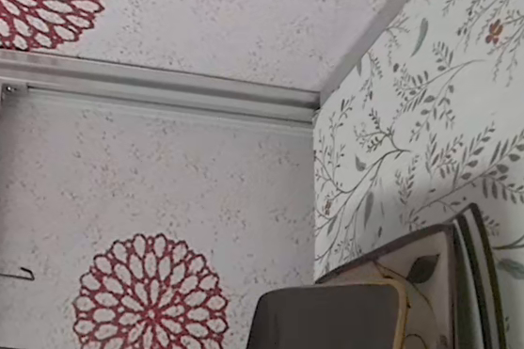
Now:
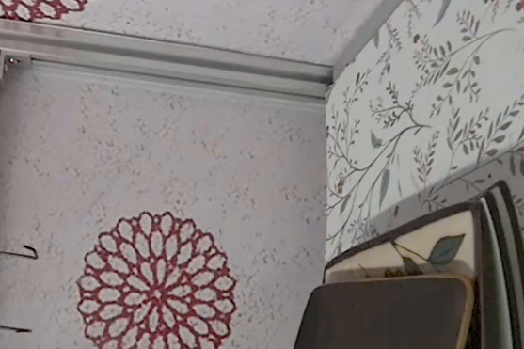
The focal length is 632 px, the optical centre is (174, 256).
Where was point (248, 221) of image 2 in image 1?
[239, 242]
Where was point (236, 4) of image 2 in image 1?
[225, 34]
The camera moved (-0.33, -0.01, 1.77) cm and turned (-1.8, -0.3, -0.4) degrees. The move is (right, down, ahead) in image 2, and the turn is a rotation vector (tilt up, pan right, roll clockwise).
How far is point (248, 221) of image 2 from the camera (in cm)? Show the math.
Same point in image 1: (239, 242)
Lens distortion: small
Corrected for the turn = (239, 242) rotated by (1.8, 0.3, 0.4) degrees = (243, 223)
Disparity in x = 243 - 248 = -5 px, too small to triangulate
Depth by eye ≈ 70.1 cm
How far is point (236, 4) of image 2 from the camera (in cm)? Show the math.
Same point in image 1: (225, 34)
Lens distortion: small, but non-square pixels can throw off triangulation
Depth by eye ≈ 61.4 cm
